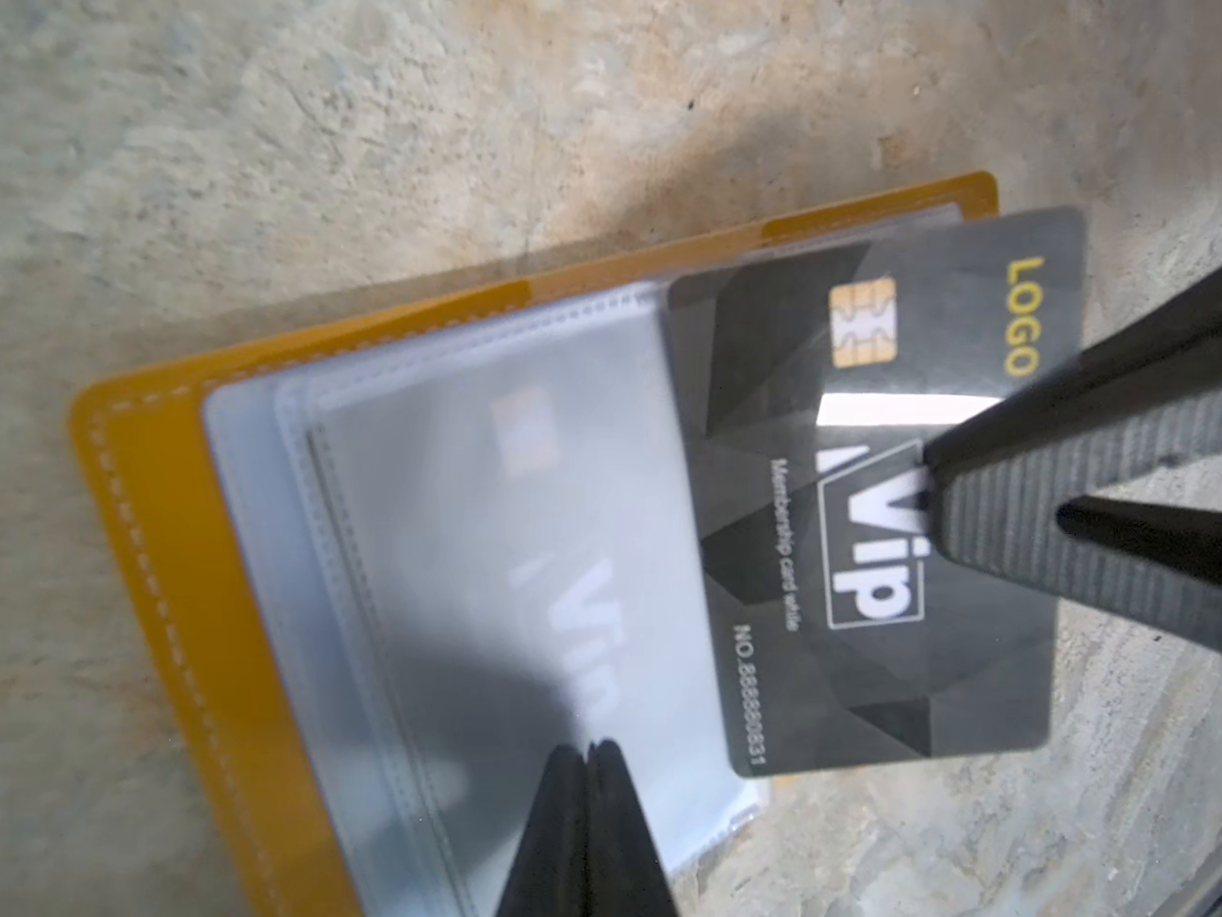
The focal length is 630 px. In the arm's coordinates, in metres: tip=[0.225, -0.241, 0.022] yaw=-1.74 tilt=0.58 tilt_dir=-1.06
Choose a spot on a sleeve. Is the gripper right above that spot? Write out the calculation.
Sleeve: pixel (580, 624)
Where the gripper would land: (571, 741)
Offset right in the picture ≈ 0.001 m
Offset up in the picture ≈ 0.018 m
Picture right, in the arm's axes = (cos(yaw), sin(yaw)) = (cos(-1.74), sin(-1.74)) = (-0.168, -0.986)
Picture up, in the arm's axes = (-sin(yaw), cos(yaw)) = (0.986, -0.168)
Move = offset right × picture right + offset up × picture up = 0.001 × (-0.168, -0.986) + 0.018 × (0.986, -0.168) = (0.018, -0.004) m
Goal = tip + move = (0.225, -0.241) + (0.018, -0.004) = (0.243, -0.245) m
Distance to move = √(0.018² + (-0.004)²) = 0.018 m
Lined up (within 0.02 m)? 0.018 < 0.02, so yes
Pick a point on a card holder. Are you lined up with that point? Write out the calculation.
Card holder: pixel (149, 517)
Where the gripper would land: (571, 741)
Offset right in the picture ≈ -0.054 m
Offset up in the picture ≈ 0.041 m
Picture right, in the arm's axes = (cos(yaw), sin(yaw)) = (cos(-1.74), sin(-1.74)) = (-0.168, -0.986)
Picture up, in the arm's axes = (-sin(yaw), cos(yaw)) = (0.986, -0.168)
Move = offset right × picture right + offset up × picture up = -0.054 × (-0.168, -0.986) + 0.041 × (0.986, -0.168) = (0.049, 0.046) m
Goal = tip + move = (0.225, -0.241) + (0.049, 0.046) = (0.274, -0.195) m
Distance to move = √(0.049² + 0.046²) = 0.067 m
Lined up (within 0.02 m)? 0.067 ≥ 0.02, so no
